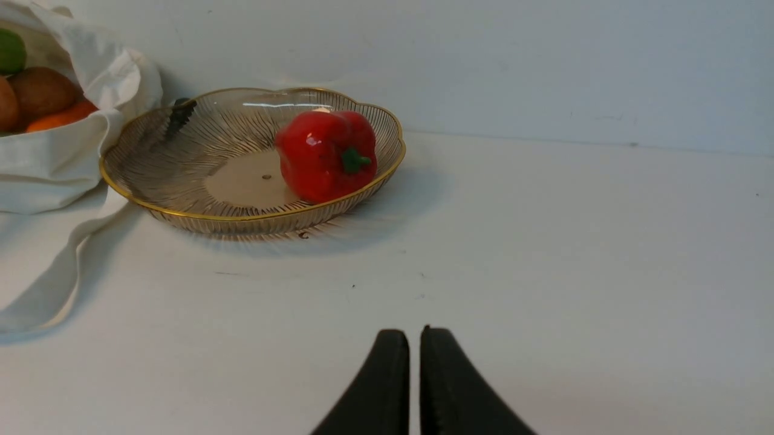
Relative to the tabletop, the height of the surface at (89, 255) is 0.0cm.
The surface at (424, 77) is 5.7cm above the tabletop.
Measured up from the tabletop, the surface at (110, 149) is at 3.9cm.
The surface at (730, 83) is 7.1cm above the tabletop.
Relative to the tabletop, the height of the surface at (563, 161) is 0.0cm.
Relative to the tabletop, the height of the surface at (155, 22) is 9.2cm.
